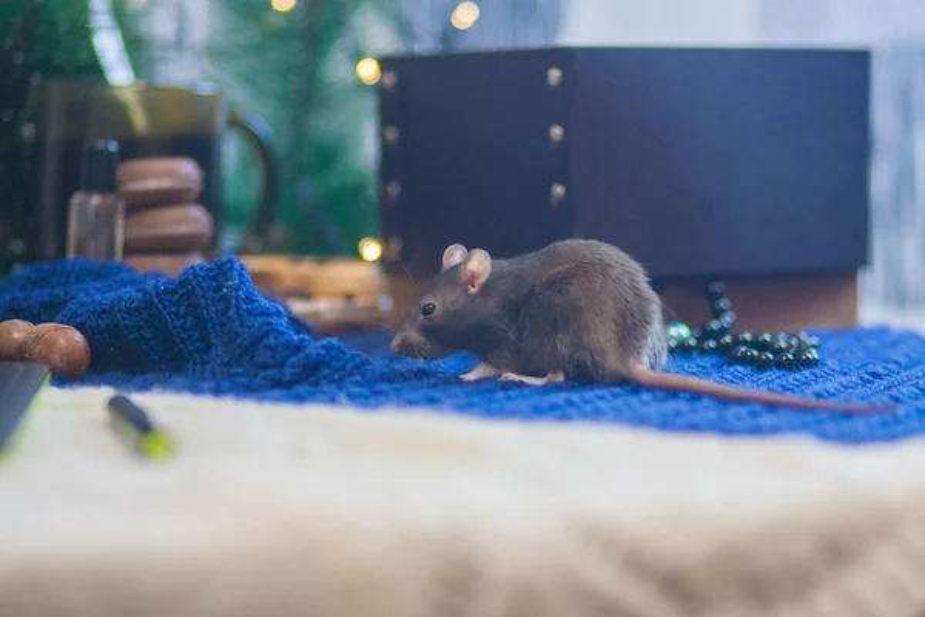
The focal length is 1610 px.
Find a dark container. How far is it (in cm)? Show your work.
Position in the image: (629, 155)
Edge pixels: (384, 150), (865, 164)
Apparent size = √((865 - 384)² + (164 - 150)²) = 481 px
Real size ≈ 27.8 cm
Depth = focal length × real size / apparent size = 1610 × 27.8 / 481 = 93.1 cm
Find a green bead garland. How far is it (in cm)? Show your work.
Position in the image: (742, 341)
Edge pixels: (669, 323), (817, 358)
Apparent size = √((817 - 669)² + (358 - 323)²) = 152 px
Real size ≈ 7.8 cm
Depth = focal length × real size / apparent size = 1610 × 7.8 / 152 = 82.6 cm
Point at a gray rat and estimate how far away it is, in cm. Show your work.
Position in the image: (558, 323)
Edge pixels: (424, 295), (868, 406)
Apparent size = √((868 - 424)² + (406 - 295)²) = 458 px
Real size ≈ 21.3 cm
Depth = focal length × real size / apparent size = 1610 × 21.3 / 458 = 74.9 cm
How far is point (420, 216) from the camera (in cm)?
95.5
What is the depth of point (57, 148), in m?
0.973
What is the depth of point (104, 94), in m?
0.974
